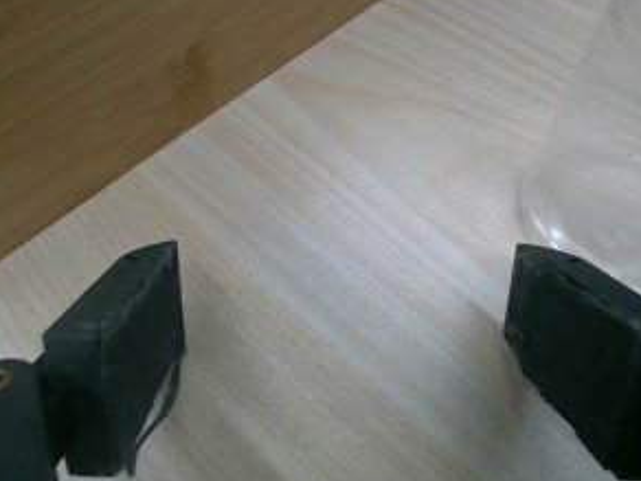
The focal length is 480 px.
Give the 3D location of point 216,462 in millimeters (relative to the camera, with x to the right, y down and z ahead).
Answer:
(-20, 43, 91)

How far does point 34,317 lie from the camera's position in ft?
0.343

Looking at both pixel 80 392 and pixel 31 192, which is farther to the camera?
pixel 31 192

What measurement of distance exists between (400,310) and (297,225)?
0.107 ft

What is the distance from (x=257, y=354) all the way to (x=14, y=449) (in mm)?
59

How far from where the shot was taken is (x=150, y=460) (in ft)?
0.299

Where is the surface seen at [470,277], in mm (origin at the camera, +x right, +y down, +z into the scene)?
(35, 9, 113)

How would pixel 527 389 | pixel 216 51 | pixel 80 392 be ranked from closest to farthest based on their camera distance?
pixel 80 392 → pixel 527 389 → pixel 216 51

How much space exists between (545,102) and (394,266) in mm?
74

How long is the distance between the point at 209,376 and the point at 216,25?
84 mm

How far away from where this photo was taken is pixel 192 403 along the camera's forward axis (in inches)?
3.81

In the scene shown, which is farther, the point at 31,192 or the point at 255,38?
the point at 255,38

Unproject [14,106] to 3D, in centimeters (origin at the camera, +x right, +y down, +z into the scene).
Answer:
(-6.0, -2.6, 9.1)

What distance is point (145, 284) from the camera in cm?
7.2

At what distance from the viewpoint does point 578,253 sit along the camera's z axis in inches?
4.38

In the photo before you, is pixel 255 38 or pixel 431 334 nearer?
pixel 431 334

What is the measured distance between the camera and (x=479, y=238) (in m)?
0.119

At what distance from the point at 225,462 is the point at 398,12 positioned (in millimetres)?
147

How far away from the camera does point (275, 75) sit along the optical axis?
0.146 metres

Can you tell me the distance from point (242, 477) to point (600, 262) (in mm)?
89

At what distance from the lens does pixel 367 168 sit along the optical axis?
0.129 meters

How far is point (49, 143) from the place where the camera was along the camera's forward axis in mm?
102

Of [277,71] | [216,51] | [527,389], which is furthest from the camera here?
[277,71]
